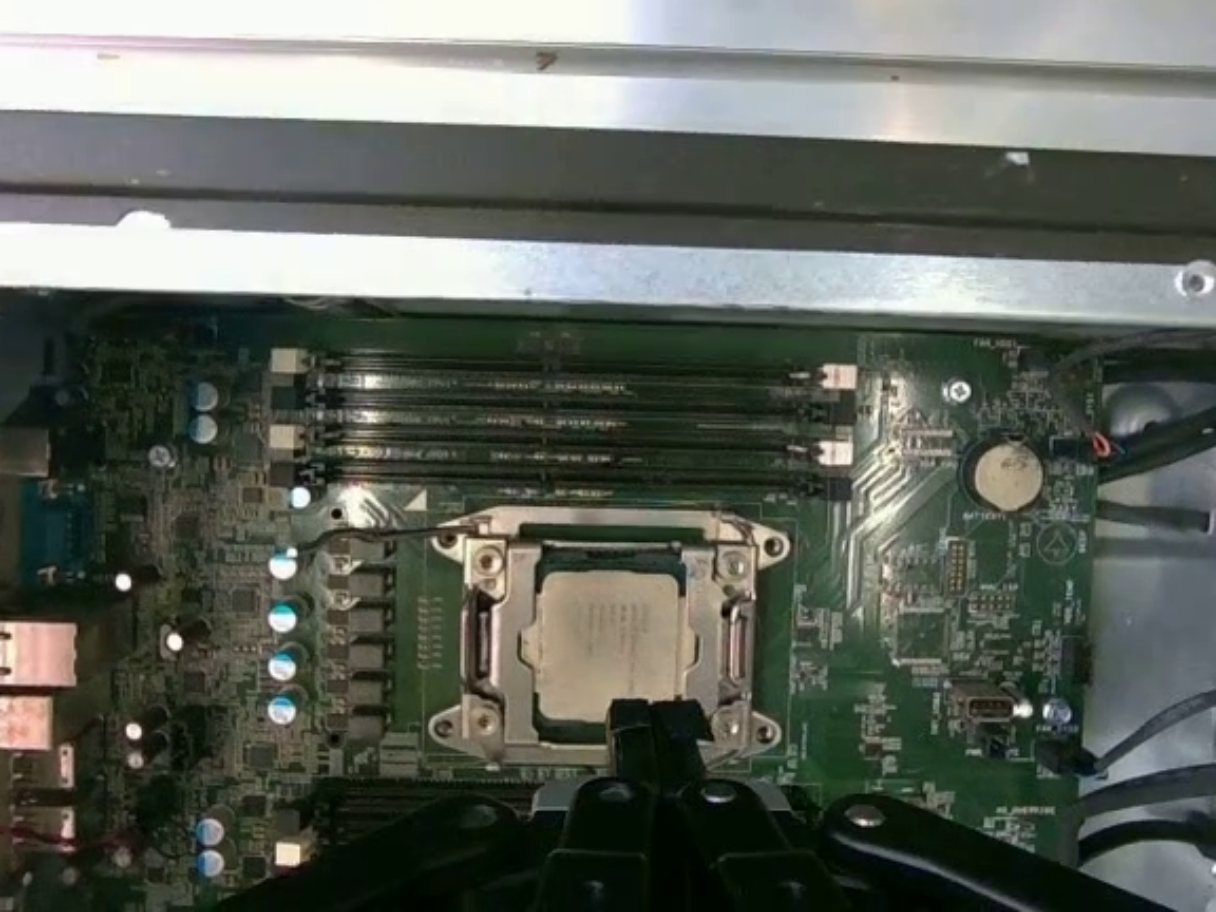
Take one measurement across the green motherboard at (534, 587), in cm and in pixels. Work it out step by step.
Physical span ≈ 28.7 cm
Opposite edges: (105, 616), (1091, 551)
Span in pixels = sqrt((1091 - 105)^2 + (616 - 551)^2) = 988 px
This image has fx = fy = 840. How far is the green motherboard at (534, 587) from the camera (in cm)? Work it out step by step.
Distance = focal length * physical span / span in pixels = 840 * 28.7 / 988 = 24.4 cm
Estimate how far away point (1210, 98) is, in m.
0.266
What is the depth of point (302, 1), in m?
0.258
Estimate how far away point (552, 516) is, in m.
0.243
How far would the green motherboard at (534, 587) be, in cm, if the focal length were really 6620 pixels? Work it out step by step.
Distance = focal length * physical span / span in pixels = 6620 * 28.7 / 988 = 192.3 cm
